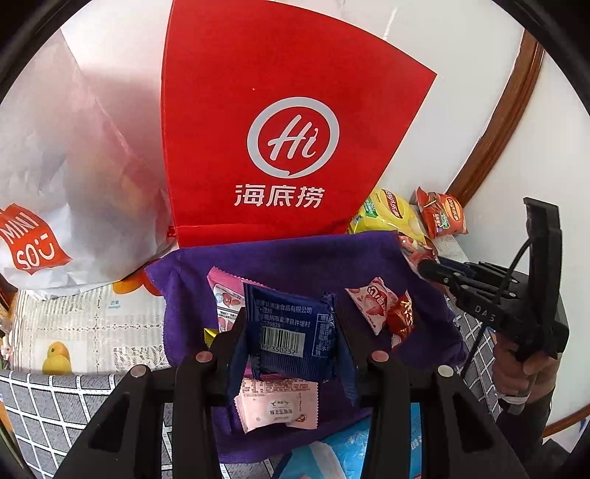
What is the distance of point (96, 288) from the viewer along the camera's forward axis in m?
0.196

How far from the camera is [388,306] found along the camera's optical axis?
0.262m

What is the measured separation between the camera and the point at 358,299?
0.854ft

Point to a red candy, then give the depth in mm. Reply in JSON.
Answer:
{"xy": [402, 317], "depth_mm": 236}

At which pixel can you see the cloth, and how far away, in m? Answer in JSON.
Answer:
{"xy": [295, 258], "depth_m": 0.275}

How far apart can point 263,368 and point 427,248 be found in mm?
200

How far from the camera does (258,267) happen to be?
258mm

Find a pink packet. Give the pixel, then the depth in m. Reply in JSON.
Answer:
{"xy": [277, 405], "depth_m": 0.161}

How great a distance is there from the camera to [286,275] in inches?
10.58

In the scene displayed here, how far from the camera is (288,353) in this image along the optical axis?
0.099 metres

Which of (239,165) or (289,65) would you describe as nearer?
(289,65)

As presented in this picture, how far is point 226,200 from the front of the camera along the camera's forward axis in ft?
0.707

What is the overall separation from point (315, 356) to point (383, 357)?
1.39 inches

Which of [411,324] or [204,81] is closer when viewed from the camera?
[204,81]

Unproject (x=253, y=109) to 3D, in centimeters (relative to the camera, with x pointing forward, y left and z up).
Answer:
(14.7, 2.9, 11.2)

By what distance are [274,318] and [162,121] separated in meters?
0.159

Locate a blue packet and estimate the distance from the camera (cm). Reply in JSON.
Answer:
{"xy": [291, 328], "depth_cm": 9.8}

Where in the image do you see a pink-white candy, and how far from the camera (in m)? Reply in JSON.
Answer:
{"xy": [369, 302], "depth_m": 0.258}

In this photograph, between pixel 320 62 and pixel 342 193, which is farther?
pixel 342 193

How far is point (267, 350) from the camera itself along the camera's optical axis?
10.1 centimetres

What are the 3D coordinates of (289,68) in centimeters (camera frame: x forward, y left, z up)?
(12.3, 0.1, 13.6)

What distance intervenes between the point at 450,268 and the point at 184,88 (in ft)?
0.891

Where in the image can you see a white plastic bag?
[74, 177]
